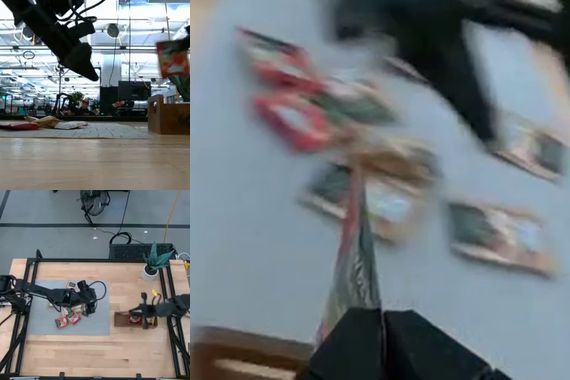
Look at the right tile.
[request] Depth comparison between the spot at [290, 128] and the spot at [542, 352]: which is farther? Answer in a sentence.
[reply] The spot at [290, 128] lies farther out.
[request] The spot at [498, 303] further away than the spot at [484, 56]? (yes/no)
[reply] no
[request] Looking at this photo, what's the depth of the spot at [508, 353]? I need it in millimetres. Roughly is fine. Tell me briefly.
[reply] About 326 millimetres from the camera.
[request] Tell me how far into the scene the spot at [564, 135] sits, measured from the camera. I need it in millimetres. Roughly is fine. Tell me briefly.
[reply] Roughly 543 millimetres.
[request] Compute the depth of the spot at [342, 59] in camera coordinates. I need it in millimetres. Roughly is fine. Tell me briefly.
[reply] Close to 516 millimetres.
